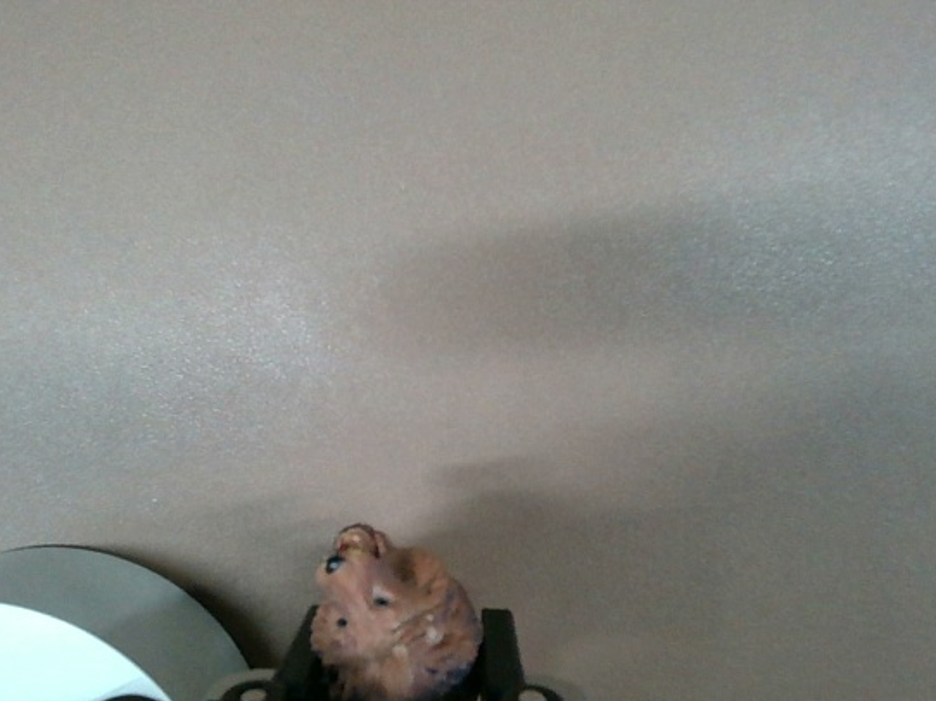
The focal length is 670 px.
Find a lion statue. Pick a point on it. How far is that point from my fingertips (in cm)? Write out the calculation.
Where the fingertips would meet: pixel (408, 674), depth ≈ 16.4 cm
Lion statue: pixel (394, 629), depth ≈ 12.5 cm
Forward = object depth − fingertip depth = 12.5 − 16.4 = -3.9 cm
Right of the fingertips ≈ 0.0 cm
Down from the fingertips ≈ -2.3 cm
Distance = √(forward² + right² + down²) = √((-3.9)² + 0.0² + (-2.3)²) = 4.5 cm
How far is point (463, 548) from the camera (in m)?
0.187
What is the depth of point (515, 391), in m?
0.179
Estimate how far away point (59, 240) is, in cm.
17.6
